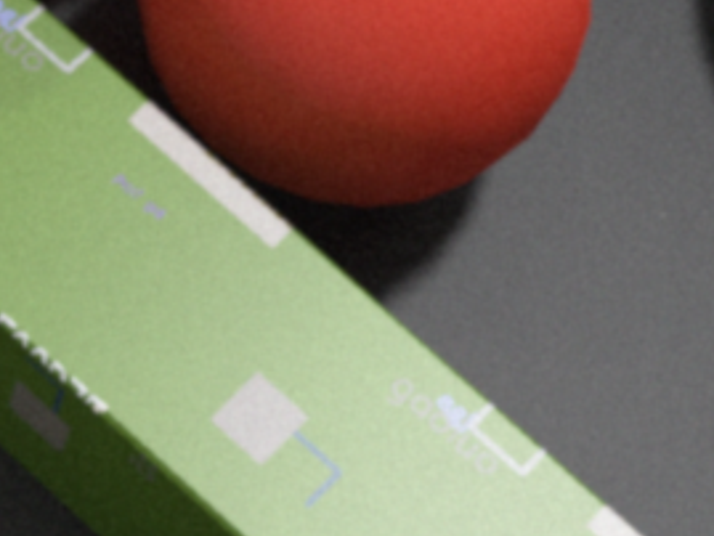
The spot at (62, 497) appears at a camera distance of 53.0 cm.
The distance between the camera and the box located at (163, 346) comes out to 50.6 cm.
From the lens, the spot at (86, 423) is about 50.6 cm away.
